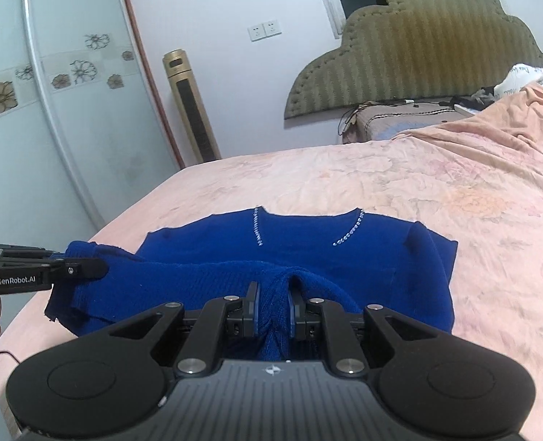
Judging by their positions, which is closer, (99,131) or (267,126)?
(99,131)

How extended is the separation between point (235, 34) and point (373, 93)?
2.618ft

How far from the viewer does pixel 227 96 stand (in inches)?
54.63

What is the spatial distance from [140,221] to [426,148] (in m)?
0.676

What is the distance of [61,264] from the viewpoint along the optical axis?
0.165 metres

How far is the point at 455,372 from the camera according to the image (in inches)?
1.80

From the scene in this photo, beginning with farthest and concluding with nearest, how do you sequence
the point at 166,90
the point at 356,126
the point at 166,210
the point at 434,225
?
the point at 166,90 > the point at 356,126 > the point at 166,210 > the point at 434,225

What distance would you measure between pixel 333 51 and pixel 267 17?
1.304ft

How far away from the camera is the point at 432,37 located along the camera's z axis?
38.03 inches

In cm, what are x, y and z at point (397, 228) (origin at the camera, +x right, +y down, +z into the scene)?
(16.1, 0.9, 31.9)

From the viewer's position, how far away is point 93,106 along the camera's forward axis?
95.9 centimetres

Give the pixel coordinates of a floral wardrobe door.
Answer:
[40,109]

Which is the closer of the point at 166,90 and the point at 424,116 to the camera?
the point at 424,116

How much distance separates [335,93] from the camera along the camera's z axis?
125.5 centimetres

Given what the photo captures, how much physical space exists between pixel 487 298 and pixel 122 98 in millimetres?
1552

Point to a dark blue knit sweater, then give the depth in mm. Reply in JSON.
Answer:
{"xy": [311, 246], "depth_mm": 341}

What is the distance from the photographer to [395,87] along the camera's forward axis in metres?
1.168

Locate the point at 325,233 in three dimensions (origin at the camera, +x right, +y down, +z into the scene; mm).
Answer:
(73, 17, 358)

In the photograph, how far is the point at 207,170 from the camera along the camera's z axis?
0.795 metres
